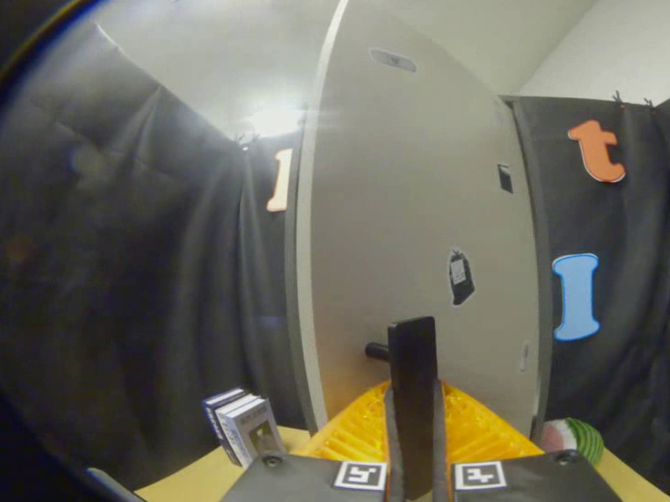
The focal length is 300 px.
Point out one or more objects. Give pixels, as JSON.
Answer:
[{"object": "shoe cabinet door", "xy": [407, 222]}]

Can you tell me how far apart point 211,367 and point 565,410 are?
117.4 cm

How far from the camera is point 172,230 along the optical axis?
886 millimetres

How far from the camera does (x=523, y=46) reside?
110.0 cm

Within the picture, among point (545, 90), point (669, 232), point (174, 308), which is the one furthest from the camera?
point (545, 90)

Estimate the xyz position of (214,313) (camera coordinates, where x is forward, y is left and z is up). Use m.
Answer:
(0.980, 0.440, -0.239)

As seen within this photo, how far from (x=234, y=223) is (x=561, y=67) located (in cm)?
189.3

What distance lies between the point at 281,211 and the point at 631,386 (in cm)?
133.4

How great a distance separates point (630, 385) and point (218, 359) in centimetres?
137.5

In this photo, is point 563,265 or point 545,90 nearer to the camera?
point 563,265

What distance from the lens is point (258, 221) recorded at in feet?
3.422

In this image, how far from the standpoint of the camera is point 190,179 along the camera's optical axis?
918 mm

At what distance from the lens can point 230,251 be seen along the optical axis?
106.7 centimetres

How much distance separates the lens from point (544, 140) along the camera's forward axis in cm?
66.8

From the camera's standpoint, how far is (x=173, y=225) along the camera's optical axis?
0.887 meters

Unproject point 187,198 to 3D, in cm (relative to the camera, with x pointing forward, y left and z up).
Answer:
(92.4, 52.1, 20.3)

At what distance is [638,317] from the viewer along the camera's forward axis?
0.489 metres

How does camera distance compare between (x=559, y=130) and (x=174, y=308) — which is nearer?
(x=559, y=130)
